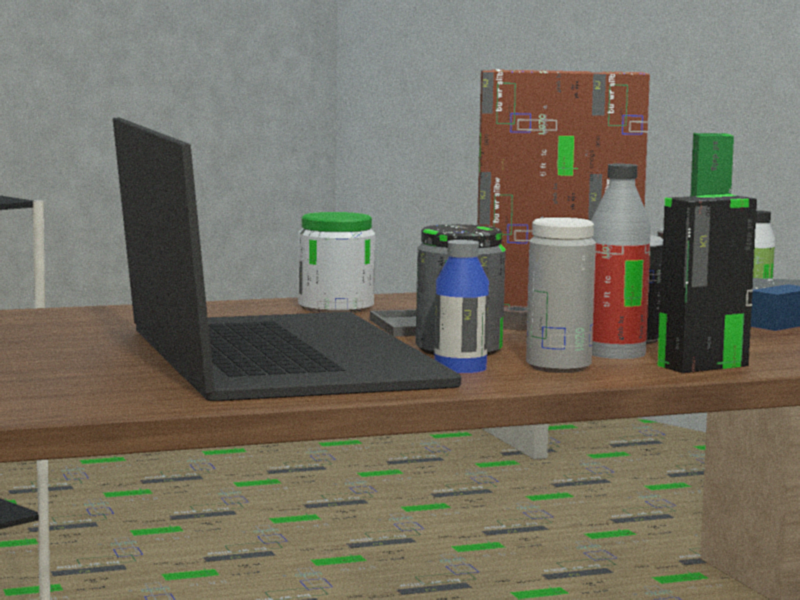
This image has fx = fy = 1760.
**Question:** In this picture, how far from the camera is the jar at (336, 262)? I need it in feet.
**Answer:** 6.6

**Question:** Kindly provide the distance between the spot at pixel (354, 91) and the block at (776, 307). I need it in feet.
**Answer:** 14.6

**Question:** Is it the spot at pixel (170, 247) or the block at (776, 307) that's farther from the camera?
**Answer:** block at (776, 307)

